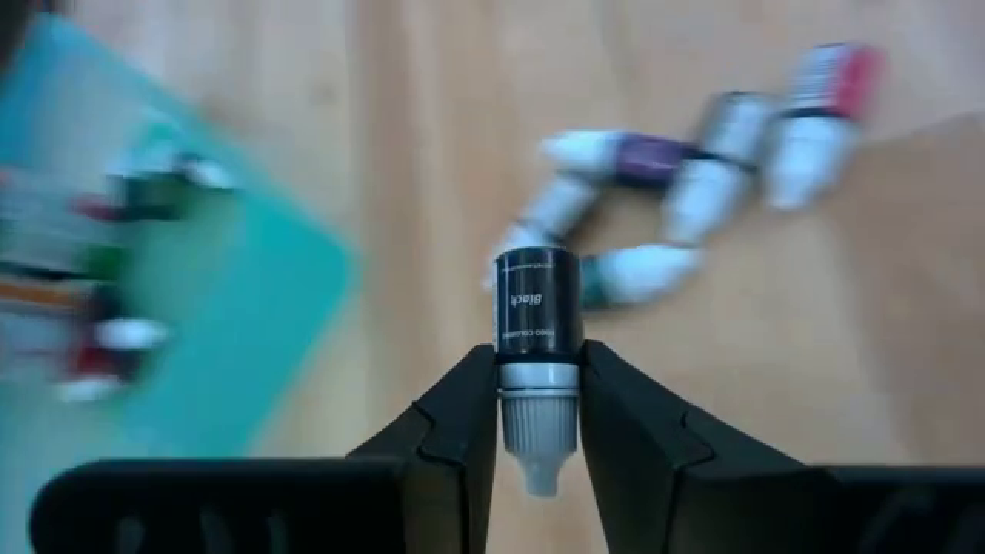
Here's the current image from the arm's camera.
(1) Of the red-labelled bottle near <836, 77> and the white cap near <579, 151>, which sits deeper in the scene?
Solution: white cap
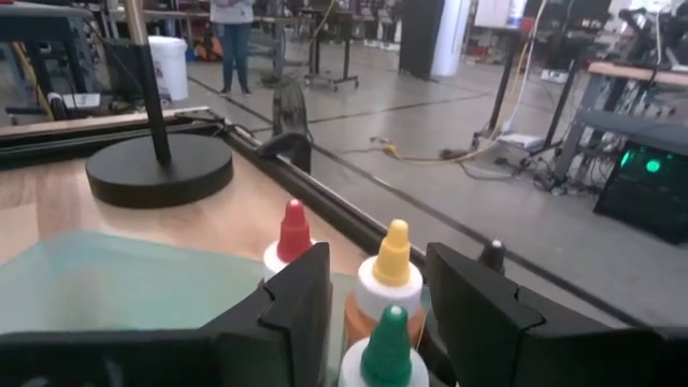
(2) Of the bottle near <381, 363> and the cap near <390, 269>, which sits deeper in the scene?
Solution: cap
